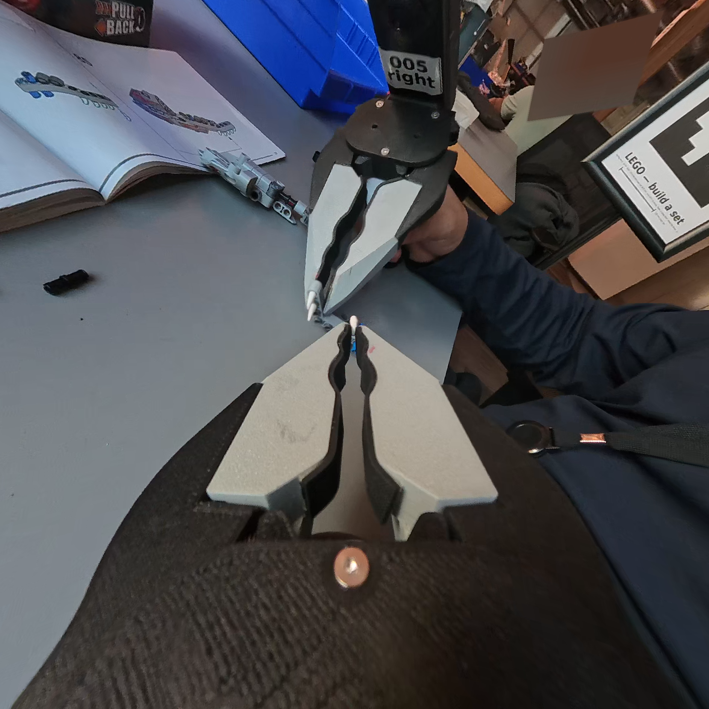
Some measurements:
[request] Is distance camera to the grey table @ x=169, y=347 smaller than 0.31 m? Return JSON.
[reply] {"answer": true}
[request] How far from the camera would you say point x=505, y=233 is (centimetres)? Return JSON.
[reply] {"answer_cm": 105.2}
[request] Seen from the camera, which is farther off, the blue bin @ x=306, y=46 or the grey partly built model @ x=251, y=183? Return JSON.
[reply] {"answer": "blue bin"}
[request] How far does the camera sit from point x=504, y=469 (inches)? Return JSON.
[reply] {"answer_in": 2.7}
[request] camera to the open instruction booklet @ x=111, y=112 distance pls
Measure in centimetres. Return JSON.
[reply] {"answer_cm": 17.4}
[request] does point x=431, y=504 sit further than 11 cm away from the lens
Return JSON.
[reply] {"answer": false}
